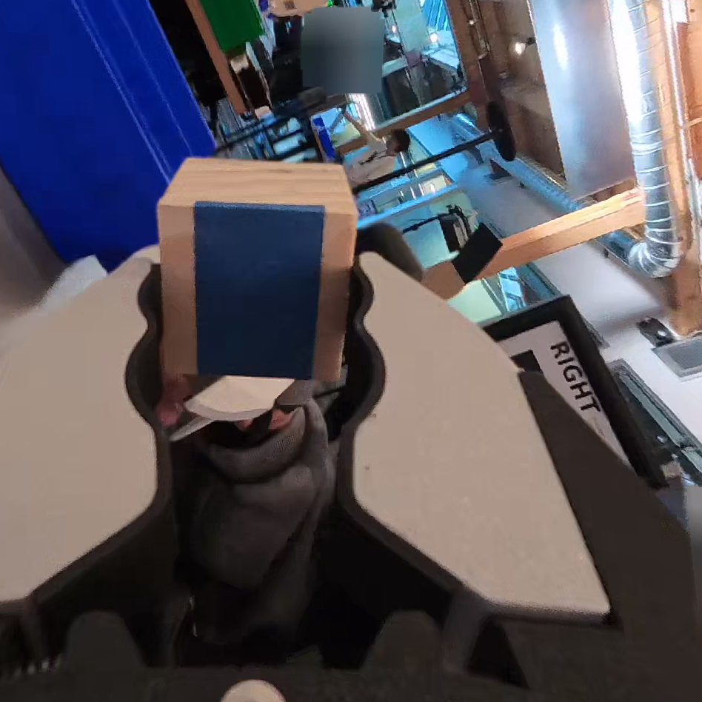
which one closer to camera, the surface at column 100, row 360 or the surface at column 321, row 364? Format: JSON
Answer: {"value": "surface at column 100, row 360"}
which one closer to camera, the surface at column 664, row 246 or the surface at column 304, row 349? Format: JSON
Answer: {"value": "surface at column 304, row 349"}
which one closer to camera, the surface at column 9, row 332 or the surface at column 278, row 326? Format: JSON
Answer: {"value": "surface at column 278, row 326"}
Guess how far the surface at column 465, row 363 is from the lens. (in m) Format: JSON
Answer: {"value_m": 0.098}
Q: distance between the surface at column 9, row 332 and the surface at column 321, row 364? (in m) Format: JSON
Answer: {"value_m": 0.266}
